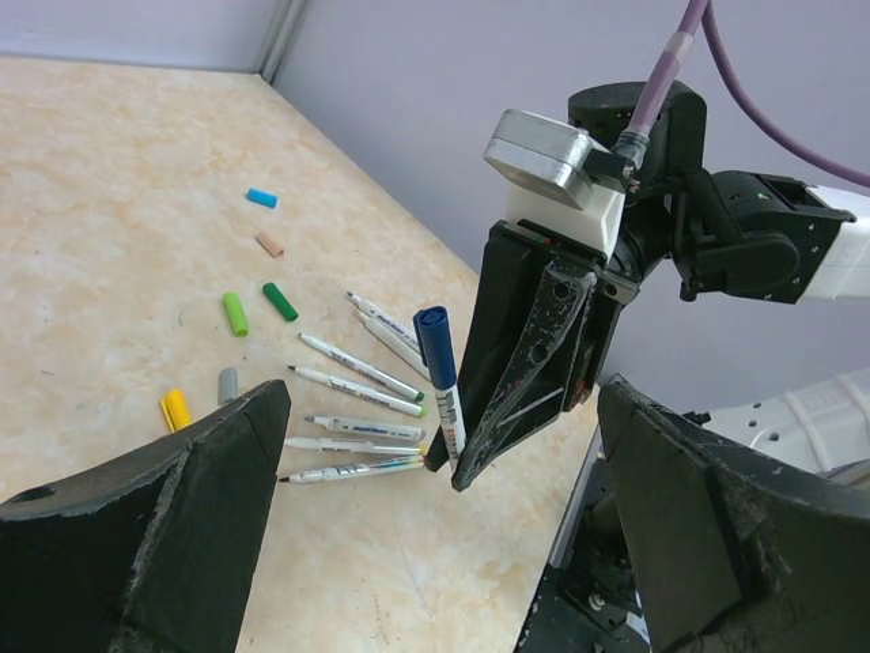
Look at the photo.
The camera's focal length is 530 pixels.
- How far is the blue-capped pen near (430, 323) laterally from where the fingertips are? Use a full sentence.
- Measured left/right from the fingertips, the blue-capped pen near (430, 323) sits 0.6cm left.
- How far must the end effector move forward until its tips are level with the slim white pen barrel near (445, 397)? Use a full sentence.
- The slim white pen barrel near (445, 397) lies ahead of the gripper tips, along the gripper axis, by 4.3cm.
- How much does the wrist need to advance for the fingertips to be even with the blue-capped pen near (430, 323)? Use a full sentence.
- Along the tool axis, the blue-capped pen near (430, 323) sits beyond the tool tip by 4.7cm.
